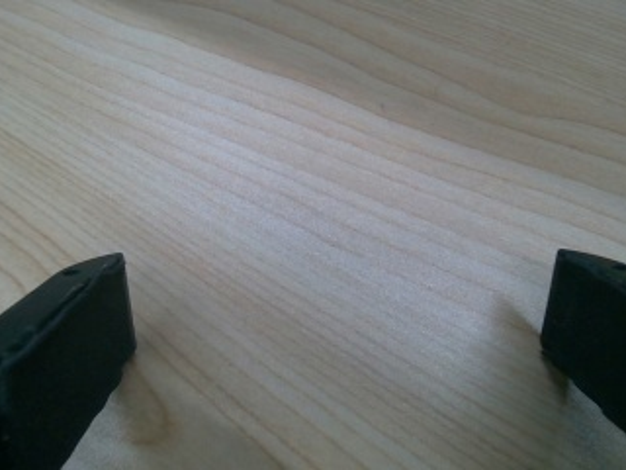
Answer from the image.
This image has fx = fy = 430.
Q1. What's the camera depth reading for the point at (403, 130)? (Unit: cm) Number only.
A1. 12.7

Q2. Which is nearest the camera out of the point at (227, 388) and the point at (513, 104)?
A2. point at (227, 388)

Q3. Check whether the point at (355, 365) lies at a greater depth than the point at (366, 26). Return a boolean.
A3. False

Q4. Could you estimate how far the point at (578, 202) is from the camera? (Unit: cm) Number only.
A4. 11.7

Q5. Along the viewing direction, how far away is the point at (245, 275)? (Unit: cm) Number only.
A5. 10.5

Q6. Length of the straight line joining the point at (403, 130) and the point at (227, 388)? (Unit: cm) Number only.
A6. 8.6

Q7. Taking depth into account, what's the distance between the point at (513, 104) and the point at (366, 26)? (Unit: cm) Number only.
A7. 5.5

